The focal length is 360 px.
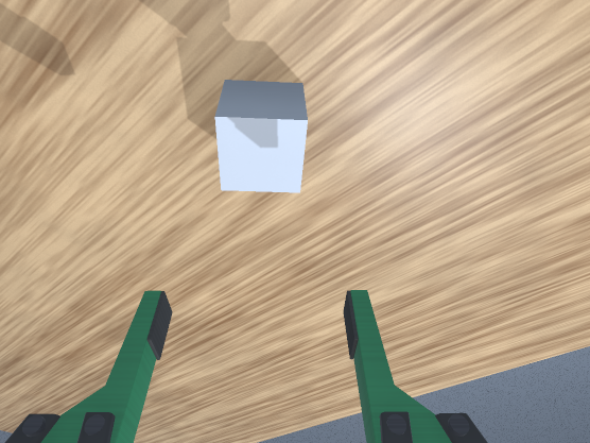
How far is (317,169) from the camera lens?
20.7cm

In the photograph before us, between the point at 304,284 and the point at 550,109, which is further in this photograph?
the point at 304,284

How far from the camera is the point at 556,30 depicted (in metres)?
0.162

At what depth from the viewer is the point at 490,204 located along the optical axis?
0.230 m

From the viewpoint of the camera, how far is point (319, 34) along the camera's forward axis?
0.520ft

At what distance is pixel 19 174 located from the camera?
0.659ft

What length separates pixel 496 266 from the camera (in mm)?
272

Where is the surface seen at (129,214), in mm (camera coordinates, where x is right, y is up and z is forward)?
(-104, 5, 224)

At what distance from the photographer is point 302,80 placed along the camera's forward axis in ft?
0.563

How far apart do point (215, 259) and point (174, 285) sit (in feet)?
0.150

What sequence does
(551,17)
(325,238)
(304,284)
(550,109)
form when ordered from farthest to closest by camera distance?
(304,284) > (325,238) > (550,109) > (551,17)

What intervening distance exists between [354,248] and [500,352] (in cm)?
22.3

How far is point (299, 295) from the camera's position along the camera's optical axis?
289 mm

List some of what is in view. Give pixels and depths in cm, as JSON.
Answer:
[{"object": "cube", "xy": [261, 136], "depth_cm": 15.0}]

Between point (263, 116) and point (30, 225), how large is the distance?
18.3 cm

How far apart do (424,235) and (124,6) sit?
8.28 inches

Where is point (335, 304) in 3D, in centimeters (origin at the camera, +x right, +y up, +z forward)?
(3.3, -6.8, 29.9)

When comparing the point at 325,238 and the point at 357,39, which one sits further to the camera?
the point at 325,238
